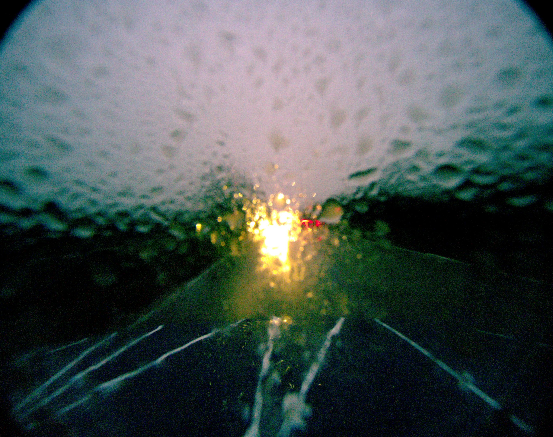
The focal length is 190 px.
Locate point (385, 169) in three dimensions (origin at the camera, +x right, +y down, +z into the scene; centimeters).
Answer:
(1079, -508, 1948)

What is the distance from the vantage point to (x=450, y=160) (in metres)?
12.2

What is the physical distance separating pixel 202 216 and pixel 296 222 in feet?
97.4

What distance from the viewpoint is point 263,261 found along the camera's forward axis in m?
7.56

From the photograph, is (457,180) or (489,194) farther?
(457,180)

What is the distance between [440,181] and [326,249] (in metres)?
9.44

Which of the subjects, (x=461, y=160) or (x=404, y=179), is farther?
(x=404, y=179)

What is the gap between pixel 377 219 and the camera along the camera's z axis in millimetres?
20209

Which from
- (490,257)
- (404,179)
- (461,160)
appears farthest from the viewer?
(404,179)

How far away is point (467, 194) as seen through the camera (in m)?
10.6

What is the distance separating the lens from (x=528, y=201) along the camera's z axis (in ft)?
26.9

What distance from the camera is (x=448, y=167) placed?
493 inches

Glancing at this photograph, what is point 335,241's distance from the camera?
1289 centimetres

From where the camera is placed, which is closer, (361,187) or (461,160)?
(461,160)

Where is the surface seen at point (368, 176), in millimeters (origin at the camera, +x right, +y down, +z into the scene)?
(10342, -4957, 22077)

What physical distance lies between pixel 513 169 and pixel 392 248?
671 cm

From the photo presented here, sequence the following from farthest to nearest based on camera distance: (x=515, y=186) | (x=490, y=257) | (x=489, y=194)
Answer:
1. (x=489, y=194)
2. (x=515, y=186)
3. (x=490, y=257)

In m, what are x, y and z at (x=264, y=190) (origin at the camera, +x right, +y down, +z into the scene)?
(-3.24, -7.51, 48.81)

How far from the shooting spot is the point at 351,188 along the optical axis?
29.6 m

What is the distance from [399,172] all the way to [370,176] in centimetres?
304

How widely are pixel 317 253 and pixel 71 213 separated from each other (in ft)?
27.7

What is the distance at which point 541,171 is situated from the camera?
7998mm

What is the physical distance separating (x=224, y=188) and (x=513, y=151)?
21.9 meters
